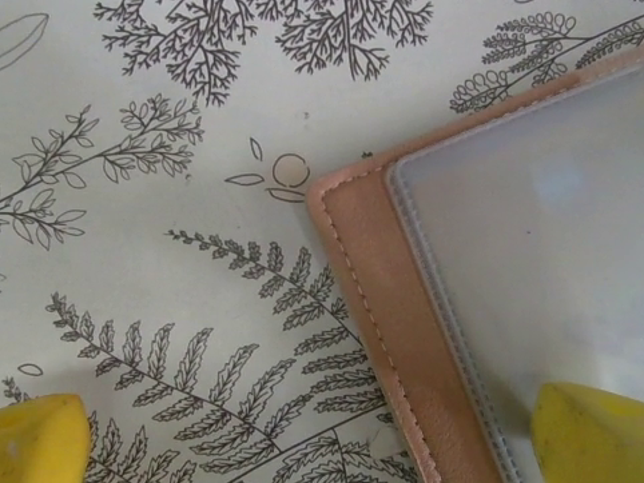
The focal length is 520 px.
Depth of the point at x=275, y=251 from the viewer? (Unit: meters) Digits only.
0.107

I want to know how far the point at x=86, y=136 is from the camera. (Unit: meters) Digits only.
0.108

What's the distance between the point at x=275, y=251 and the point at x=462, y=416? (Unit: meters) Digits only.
0.049

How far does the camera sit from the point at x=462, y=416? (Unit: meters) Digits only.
0.103

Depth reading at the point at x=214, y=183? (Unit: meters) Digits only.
0.107

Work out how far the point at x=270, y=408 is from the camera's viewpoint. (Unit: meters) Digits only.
0.106

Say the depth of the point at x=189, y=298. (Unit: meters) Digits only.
0.107

